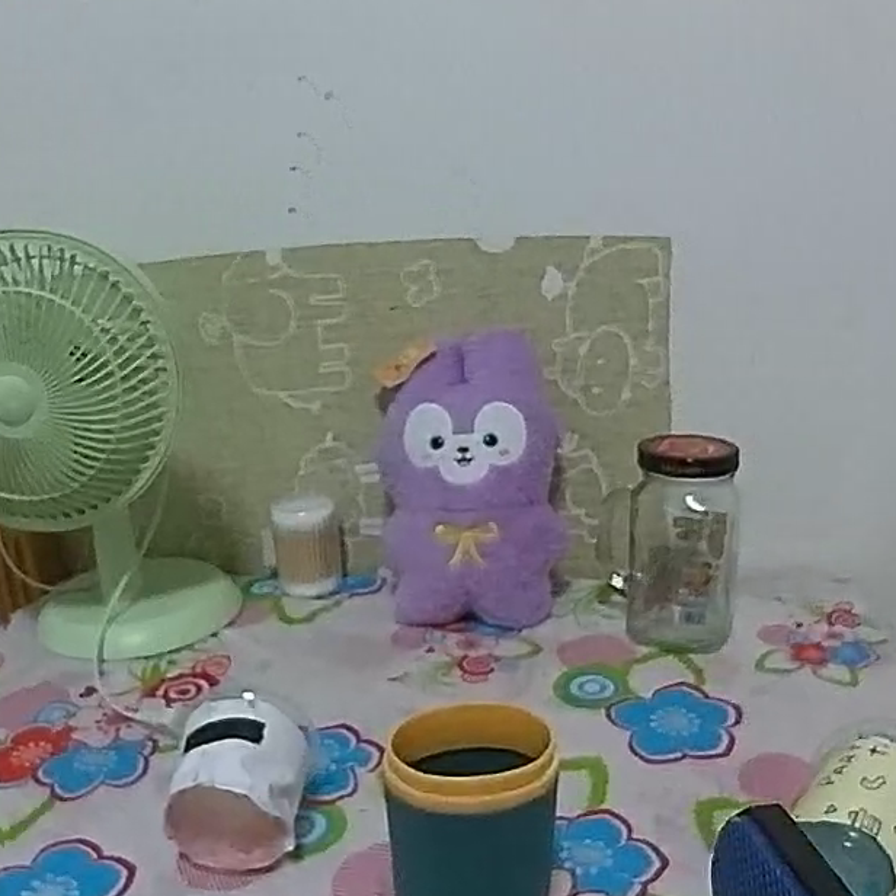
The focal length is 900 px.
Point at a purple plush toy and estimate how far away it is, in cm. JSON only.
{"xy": [470, 432], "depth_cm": 65.5}
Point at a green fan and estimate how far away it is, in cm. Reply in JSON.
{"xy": [34, 360], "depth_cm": 55.6}
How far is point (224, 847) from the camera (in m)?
0.416
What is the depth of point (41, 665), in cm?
66.7
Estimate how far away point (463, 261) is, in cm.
68.5
